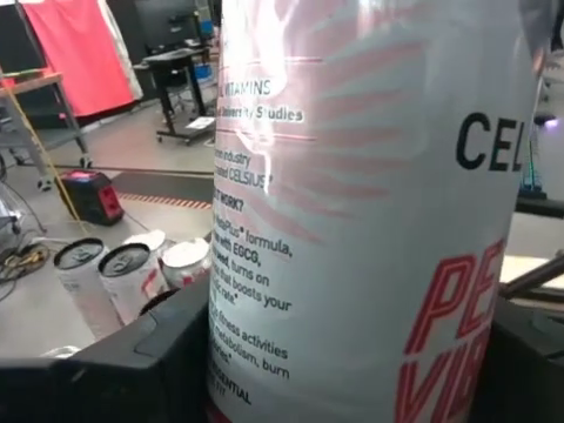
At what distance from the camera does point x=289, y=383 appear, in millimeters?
Estimated at 64 mm.
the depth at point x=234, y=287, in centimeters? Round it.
It's 7 cm away.
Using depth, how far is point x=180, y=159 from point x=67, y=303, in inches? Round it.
About 78 in.
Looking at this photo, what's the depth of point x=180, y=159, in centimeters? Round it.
Depth: 387 cm.
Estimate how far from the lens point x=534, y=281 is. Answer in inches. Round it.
That's 24 in.
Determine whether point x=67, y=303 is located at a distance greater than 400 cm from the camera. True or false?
False.
